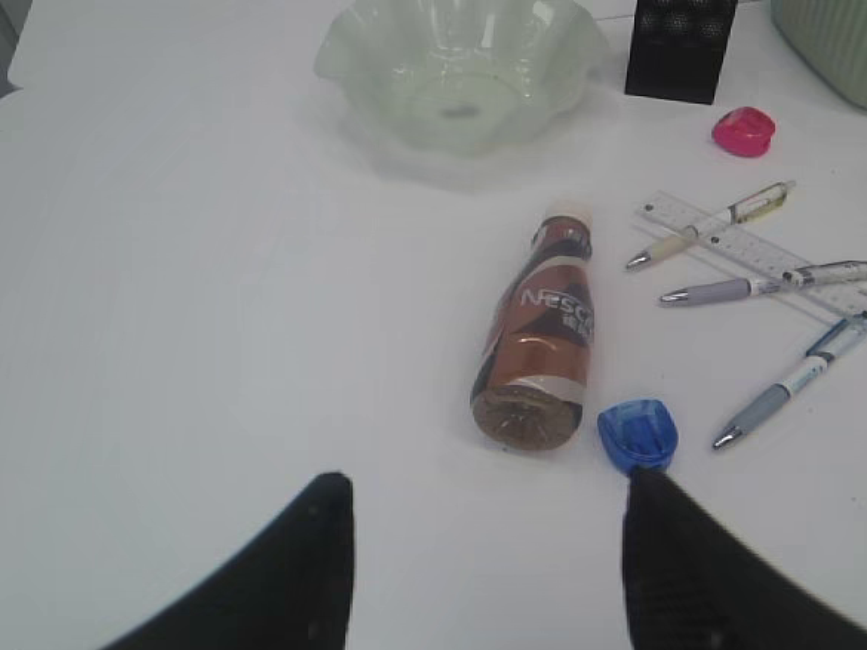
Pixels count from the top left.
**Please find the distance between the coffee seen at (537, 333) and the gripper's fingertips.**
roughly 25.7 centimeters

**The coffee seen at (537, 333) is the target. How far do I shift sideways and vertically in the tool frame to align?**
right: 2.8 centimeters; down: 6.2 centimeters

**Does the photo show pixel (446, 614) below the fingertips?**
yes

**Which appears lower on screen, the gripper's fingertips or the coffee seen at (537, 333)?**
the gripper's fingertips

